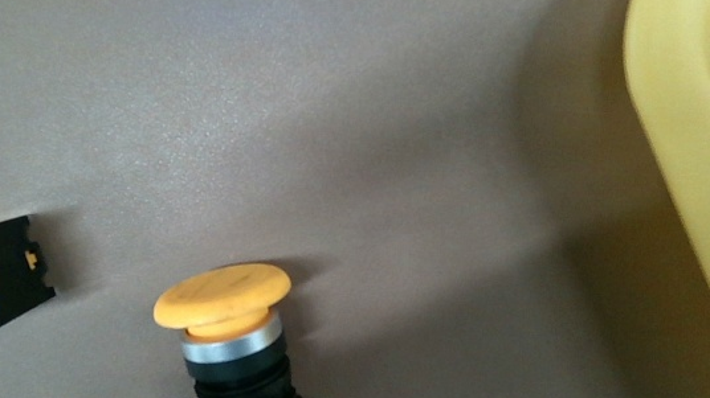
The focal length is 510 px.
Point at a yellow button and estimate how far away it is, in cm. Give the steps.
Position in the image: (220, 304)
Opposite edges: (160, 325), (290, 282)
Size in pixels = √((290 − 160)² + (325 − 282)²) = 137 px
Actual size ≈ 3.7 cm
Distance from the camera = focal length × actual size / size in pixels = 510 × 3.7 / 137 = 13.8 cm
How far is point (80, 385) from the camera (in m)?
0.182
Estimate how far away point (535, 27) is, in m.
0.134
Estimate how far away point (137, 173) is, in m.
0.161
